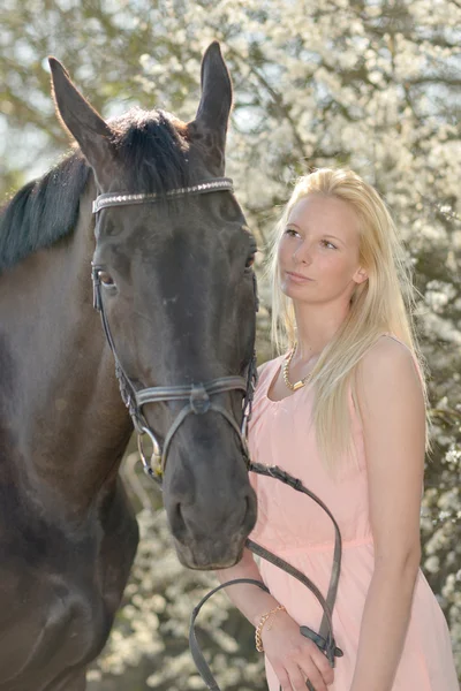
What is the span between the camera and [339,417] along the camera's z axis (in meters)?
4.96

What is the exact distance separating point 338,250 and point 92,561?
4.97ft

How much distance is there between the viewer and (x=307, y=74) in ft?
40.2

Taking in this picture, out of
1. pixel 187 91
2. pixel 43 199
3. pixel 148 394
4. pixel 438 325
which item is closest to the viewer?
pixel 148 394

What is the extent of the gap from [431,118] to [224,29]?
183cm

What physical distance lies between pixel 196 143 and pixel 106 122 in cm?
29

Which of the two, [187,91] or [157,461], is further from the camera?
[187,91]

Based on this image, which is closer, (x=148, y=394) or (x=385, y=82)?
(x=148, y=394)

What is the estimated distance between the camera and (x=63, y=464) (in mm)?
5996

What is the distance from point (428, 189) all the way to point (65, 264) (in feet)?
19.6

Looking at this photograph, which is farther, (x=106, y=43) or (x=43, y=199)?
(x=106, y=43)

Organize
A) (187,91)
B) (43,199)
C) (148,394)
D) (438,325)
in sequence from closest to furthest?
1. (148,394)
2. (43,199)
3. (438,325)
4. (187,91)

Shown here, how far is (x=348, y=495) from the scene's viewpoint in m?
5.06

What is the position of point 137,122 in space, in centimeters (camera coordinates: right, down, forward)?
(-27, -64, 512)

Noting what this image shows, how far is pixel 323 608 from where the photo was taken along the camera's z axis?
4.95m

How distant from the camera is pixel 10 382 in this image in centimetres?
617

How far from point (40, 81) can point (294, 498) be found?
409 inches

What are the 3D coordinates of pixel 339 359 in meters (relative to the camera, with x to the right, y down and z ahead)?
(0.32, 0.04, 5.18)

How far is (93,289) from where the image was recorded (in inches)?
198

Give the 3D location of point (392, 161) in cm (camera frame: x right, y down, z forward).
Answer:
(105, -119, 1159)

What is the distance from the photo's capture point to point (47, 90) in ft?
49.1

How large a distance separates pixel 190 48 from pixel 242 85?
704 millimetres

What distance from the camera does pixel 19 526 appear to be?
5973 mm
